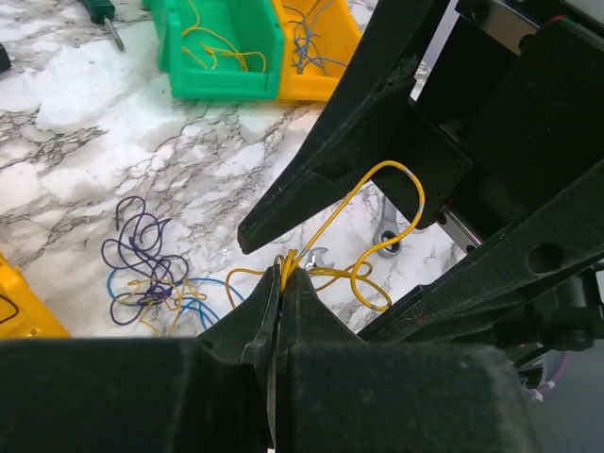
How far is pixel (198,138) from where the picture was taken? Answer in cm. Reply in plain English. The range from the camera to pixel (198,138) is 39.6 cm.
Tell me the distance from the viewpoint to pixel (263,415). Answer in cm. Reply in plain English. From the lens, pixel (263,415) is about 6.7 cm away.
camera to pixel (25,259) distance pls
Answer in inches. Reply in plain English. From where the picture was taken, pixel (25,259) is about 11.3 in away.
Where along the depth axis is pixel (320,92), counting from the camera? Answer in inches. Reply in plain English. In this image, the depth of pixel (320,92) is roughly 17.7 in.
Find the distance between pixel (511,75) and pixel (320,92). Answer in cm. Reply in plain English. Measured in 3D, the distance from pixel (511,75) to pixel (320,92) is 36.1 cm.
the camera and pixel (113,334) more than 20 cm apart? yes
